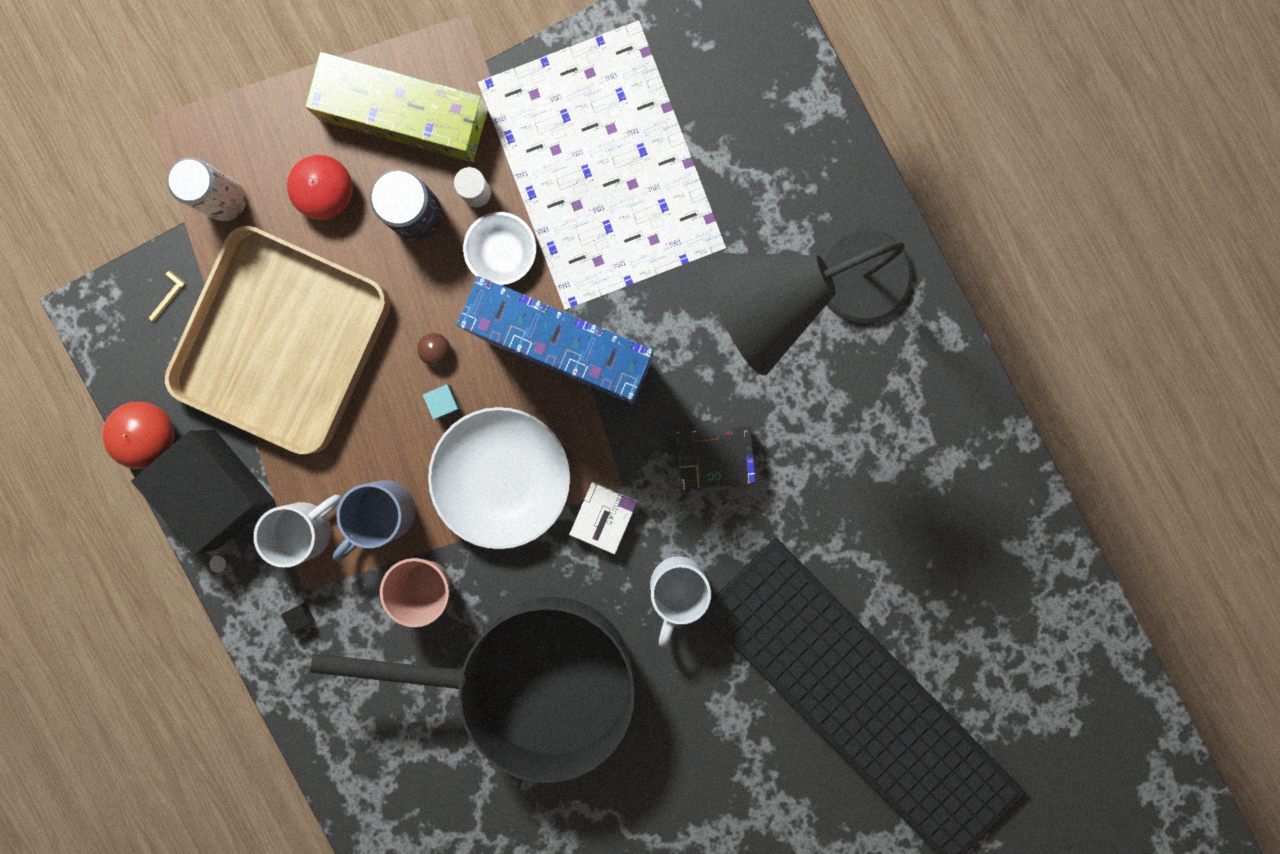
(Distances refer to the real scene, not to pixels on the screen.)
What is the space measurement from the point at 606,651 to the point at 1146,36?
1.446m

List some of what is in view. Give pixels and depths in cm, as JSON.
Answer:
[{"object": "box", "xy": [555, 339], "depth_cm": 138.9}, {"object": "can", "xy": [405, 204], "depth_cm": 153.6}]

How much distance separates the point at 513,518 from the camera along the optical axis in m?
1.650

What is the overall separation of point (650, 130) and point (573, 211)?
0.136m

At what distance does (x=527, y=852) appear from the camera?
65.31 inches

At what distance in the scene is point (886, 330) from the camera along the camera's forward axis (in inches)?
65.29

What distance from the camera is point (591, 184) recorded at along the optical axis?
1658mm

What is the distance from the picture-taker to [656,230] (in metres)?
1.658

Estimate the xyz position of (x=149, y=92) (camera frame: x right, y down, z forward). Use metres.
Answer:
(-0.829, -0.566, 2.298)

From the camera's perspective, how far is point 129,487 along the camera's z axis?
90.51 inches

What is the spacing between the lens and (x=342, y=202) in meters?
1.610

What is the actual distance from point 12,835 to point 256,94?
1.402 meters

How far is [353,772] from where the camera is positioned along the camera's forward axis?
165.9 centimetres

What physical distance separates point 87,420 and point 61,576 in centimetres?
26.8

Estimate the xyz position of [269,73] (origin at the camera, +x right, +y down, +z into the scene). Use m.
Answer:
(-0.626, -0.598, 2.298)

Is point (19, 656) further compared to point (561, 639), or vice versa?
point (19, 656)

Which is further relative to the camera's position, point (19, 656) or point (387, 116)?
point (19, 656)
